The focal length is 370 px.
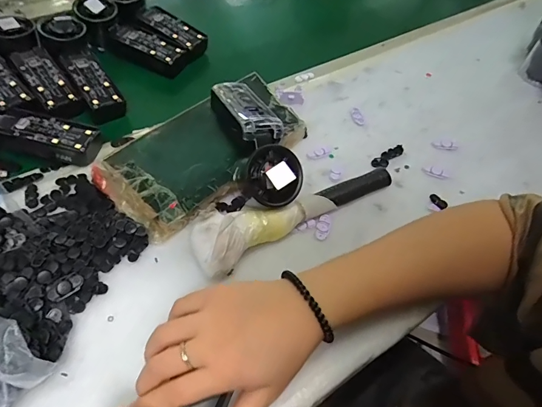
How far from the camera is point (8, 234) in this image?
1.074ft

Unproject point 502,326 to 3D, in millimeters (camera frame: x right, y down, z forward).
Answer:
(187, 100, 313)

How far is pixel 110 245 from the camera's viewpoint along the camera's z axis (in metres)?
0.340

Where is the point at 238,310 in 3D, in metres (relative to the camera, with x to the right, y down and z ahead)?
(-0.024, 0.078, 0.271)

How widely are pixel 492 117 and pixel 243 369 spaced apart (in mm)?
486

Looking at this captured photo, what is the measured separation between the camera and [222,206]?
0.390 meters

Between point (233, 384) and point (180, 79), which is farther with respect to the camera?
point (180, 79)

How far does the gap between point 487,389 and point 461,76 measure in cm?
42.9

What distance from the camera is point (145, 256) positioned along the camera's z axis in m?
0.345

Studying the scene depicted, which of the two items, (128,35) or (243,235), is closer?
(243,235)

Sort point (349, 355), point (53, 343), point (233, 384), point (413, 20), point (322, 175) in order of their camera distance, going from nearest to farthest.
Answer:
point (233, 384) → point (53, 343) → point (349, 355) → point (322, 175) → point (413, 20)

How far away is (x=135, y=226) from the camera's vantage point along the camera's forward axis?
1.164 ft

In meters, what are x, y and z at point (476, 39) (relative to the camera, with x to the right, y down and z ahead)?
(0.340, -0.272, 0.642)

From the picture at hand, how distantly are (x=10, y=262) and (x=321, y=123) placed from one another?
0.366m

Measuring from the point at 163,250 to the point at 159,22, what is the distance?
372 millimetres

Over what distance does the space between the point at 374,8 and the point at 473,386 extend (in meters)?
0.828

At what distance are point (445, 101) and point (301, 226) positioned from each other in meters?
0.309

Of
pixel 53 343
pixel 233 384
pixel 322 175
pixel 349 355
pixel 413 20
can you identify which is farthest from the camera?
pixel 413 20

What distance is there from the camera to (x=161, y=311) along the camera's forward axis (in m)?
0.320

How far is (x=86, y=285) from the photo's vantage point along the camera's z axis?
1.043ft

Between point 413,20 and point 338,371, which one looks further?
point 413,20

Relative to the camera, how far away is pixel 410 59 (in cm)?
56.6

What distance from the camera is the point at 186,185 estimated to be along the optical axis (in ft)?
1.229
